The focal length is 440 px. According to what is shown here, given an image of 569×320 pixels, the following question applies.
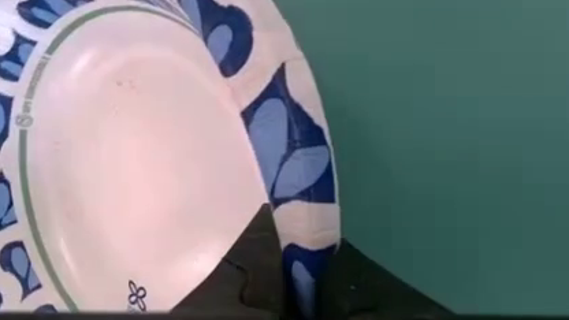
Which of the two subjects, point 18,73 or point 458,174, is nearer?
point 458,174

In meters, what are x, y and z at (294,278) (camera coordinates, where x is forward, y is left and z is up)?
(0.081, -0.002, -0.021)

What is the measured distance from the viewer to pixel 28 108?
16.4 centimetres

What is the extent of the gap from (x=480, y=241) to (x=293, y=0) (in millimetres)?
97

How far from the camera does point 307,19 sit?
0.499ft

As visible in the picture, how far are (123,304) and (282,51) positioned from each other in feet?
0.401

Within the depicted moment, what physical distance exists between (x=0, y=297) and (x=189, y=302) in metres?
0.140

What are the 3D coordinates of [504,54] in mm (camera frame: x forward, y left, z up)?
(117, -55, 27)

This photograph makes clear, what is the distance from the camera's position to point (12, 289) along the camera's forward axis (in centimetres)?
16.2

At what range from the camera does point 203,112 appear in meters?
0.138

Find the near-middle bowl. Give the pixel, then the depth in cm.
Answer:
(115, 159), 16.0 cm

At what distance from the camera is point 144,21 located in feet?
0.461

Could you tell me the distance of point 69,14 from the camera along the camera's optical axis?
0.481ft

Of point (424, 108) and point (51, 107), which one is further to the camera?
point (51, 107)

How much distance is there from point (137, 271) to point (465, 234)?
110mm

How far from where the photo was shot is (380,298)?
64 mm

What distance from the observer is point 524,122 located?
114mm
